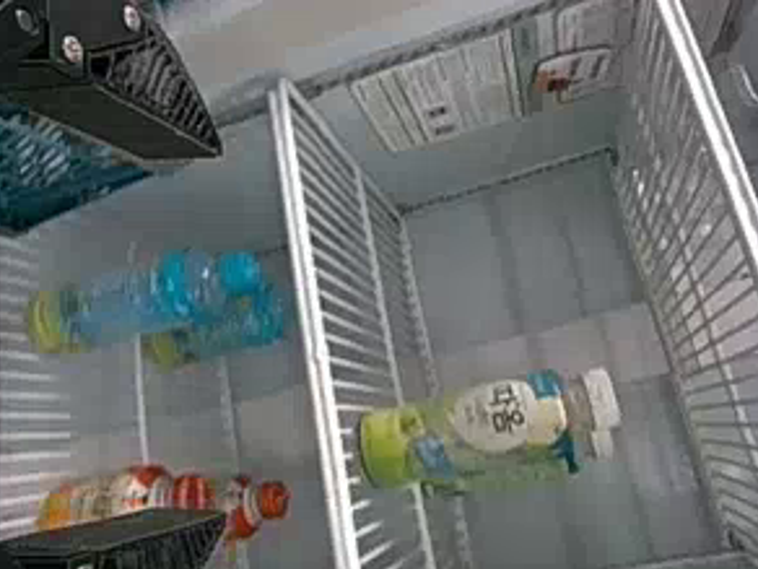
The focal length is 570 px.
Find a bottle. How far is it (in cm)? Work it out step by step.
Position in the image: (136, 302)
Edge pixels: (30, 324), (260, 270)
Size in pixels = √((260 − 30)² + (324 − 270)²) = 236 px
Physical size ≈ 20.6 cm
Distance from the camera = focal length × physical size / size in pixels = 570 × 20.6 / 236 = 49.8 cm
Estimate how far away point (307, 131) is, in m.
0.47
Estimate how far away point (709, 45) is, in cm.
51.2
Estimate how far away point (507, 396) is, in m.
0.38
